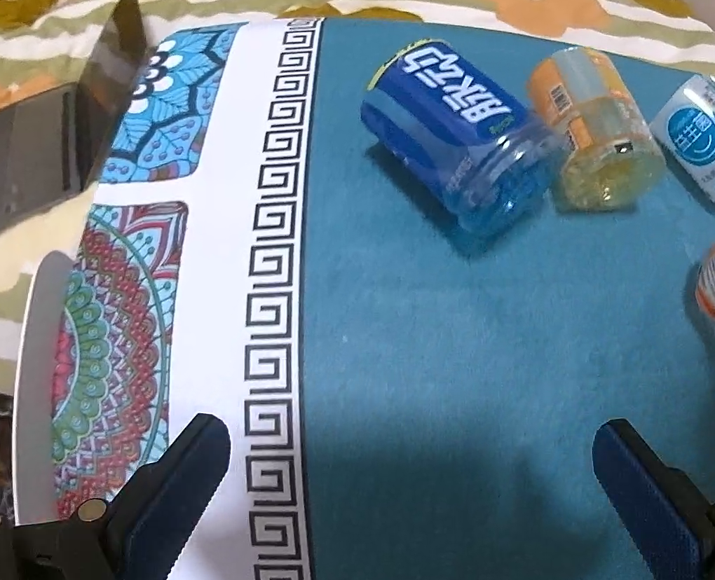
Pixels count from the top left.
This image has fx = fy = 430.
(1) Is point (134, 288) or is point (461, 471) the farther one from the camera? Reply in plain English.
Solution: Point (134, 288), it's more distant.
(2) Work out how far point (385, 276) is from the camera's viewpoint. Reply in plain English.
Solution: About 0.206 metres.
(3) I wonder if point (66, 172) is further away from the camera than point (591, 395). Yes or no?
Solution: Yes
(4) Give me the depth of point (432, 455). Reply in plain English.
Solution: It's about 0.176 metres away.
(5) the depth at point (428, 237)? Reply in plain English.
Solution: Roughly 0.213 metres.
(6) how far away is point (432, 455) from point (591, 395)
Reply in plain English.
Solution: It comes to 0.084 metres.
